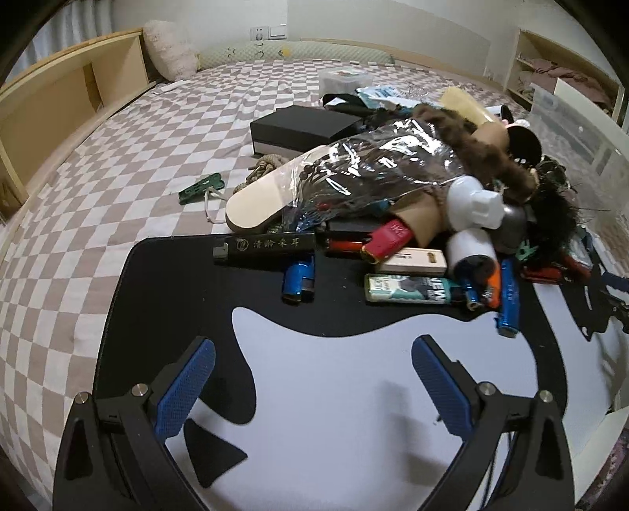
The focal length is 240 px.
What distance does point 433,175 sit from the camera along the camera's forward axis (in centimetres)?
16.6

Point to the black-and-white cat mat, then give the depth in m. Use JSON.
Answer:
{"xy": [354, 392], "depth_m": 0.127}

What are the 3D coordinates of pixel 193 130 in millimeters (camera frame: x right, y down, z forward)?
(-213, -250, 343)

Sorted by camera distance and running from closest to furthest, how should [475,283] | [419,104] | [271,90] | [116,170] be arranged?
[475,283] → [419,104] → [116,170] → [271,90]

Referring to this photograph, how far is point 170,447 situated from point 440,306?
0.21 meters

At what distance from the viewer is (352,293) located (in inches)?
6.69

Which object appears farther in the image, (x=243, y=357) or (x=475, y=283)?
(x=475, y=283)

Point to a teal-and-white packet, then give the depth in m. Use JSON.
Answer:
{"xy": [409, 288], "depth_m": 0.166}

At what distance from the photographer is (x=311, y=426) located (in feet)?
0.37

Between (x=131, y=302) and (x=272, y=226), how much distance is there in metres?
0.13

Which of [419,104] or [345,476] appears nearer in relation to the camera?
[345,476]

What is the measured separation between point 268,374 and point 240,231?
108 mm

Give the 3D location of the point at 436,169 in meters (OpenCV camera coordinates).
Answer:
(0.101, -0.082, 0.165)

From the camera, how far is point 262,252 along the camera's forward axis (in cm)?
17.5

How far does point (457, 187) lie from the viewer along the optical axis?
15.8 cm

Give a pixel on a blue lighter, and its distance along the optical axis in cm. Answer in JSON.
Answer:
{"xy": [299, 281], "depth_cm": 16.4}

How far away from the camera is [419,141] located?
169mm

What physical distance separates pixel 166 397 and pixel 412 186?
0.20 m

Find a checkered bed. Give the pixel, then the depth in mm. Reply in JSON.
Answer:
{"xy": [118, 196], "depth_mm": 226}

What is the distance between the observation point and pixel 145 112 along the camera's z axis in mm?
408

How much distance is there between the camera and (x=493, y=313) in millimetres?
159
